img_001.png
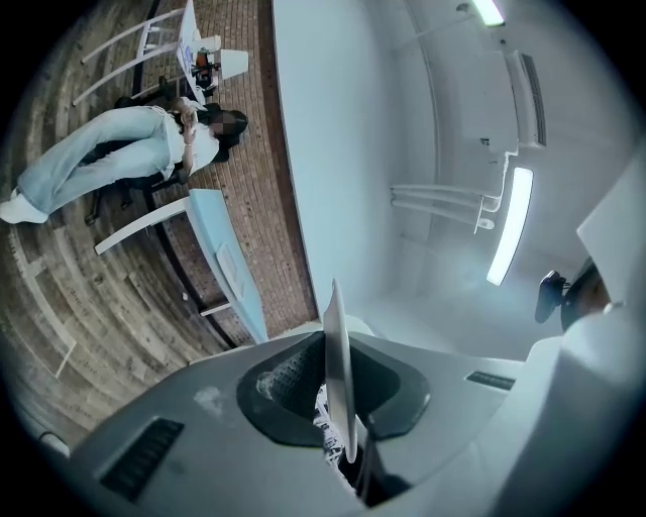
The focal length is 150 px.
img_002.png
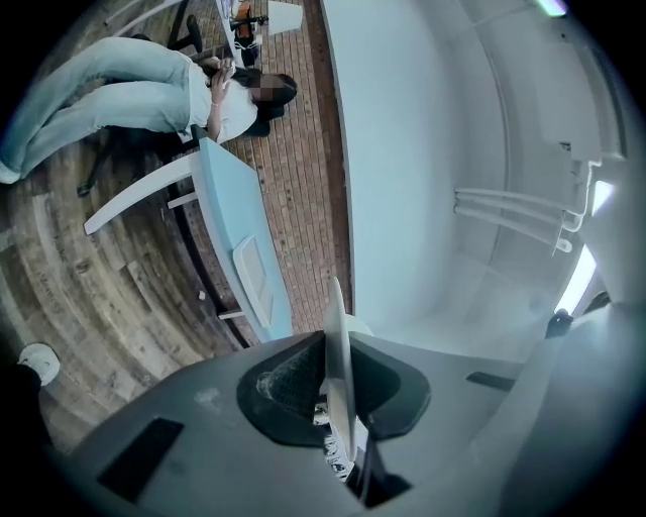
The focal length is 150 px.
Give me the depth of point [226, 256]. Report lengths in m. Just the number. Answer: 0.43
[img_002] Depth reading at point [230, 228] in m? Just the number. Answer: 0.43
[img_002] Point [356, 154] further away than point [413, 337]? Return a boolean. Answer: false
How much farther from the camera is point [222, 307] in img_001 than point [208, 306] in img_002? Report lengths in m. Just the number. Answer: 0.33
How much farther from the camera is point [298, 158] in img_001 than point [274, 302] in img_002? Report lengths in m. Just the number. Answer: 0.50
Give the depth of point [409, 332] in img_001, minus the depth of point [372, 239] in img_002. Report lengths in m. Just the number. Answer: 0.78
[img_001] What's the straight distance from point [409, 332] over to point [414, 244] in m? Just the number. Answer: 1.45
